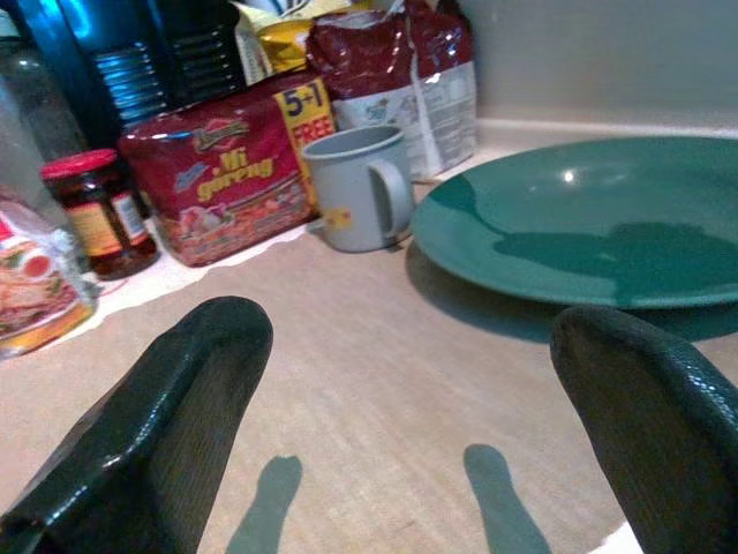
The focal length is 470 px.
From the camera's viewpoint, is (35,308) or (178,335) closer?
(178,335)

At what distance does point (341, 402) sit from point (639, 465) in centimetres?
15.3

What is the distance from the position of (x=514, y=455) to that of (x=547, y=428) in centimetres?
1.8

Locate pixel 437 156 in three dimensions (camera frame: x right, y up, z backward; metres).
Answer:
(0.063, 0.123, -0.472)

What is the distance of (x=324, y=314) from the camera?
0.28 meters

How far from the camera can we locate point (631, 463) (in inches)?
3.02

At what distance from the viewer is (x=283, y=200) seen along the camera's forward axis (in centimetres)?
41.2

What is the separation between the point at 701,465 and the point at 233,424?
0.240 feet

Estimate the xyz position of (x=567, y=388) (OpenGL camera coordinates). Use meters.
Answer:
(0.040, -0.023, -0.098)

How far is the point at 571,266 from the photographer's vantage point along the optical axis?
0.27 meters

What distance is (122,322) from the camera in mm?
332

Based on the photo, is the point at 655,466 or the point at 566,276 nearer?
the point at 655,466

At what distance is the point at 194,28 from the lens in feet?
1.68

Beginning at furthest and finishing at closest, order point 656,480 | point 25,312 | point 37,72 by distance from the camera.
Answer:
point 37,72 > point 25,312 > point 656,480

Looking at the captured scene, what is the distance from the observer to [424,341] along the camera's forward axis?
0.24 m

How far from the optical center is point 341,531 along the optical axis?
158mm

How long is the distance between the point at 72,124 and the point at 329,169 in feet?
0.88

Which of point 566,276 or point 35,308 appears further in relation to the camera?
point 35,308

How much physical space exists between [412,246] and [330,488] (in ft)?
0.65

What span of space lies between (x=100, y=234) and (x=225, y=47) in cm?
27.8

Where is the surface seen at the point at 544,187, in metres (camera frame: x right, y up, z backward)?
(0.128, 0.069, -0.354)

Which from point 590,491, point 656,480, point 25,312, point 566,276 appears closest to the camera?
point 656,480

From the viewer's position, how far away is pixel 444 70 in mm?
455
